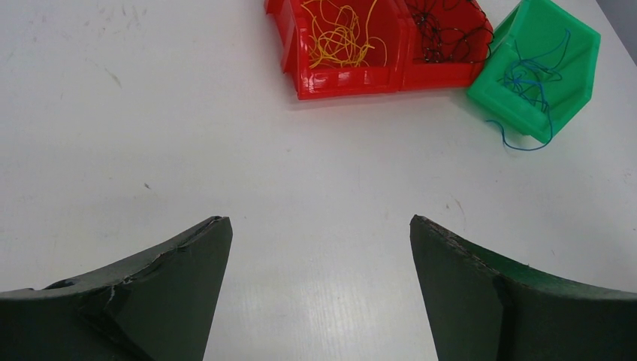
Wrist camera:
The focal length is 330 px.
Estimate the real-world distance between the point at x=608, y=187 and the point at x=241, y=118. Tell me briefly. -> I'd say 49 cm.
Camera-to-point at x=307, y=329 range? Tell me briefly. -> I'd estimate 27 cm.
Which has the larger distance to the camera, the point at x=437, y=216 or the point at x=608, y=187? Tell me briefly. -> The more distant is the point at x=608, y=187.
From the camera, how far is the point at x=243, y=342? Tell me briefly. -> Maybe 25 cm.
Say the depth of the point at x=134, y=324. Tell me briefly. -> Somewhere near 7 cm.
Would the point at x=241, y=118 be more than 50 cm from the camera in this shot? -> No
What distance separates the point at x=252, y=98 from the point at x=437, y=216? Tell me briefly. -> roughly 23 cm
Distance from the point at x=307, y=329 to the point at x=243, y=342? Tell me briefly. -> 5 cm or so.
